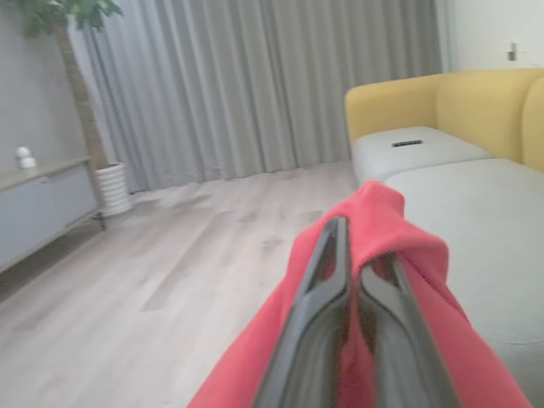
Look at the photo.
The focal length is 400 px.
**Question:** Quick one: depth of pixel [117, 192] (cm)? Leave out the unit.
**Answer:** 329.4

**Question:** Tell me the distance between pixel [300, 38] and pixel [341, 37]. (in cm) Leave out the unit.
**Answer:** 35.8

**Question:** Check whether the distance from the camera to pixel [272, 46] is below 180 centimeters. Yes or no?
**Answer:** No

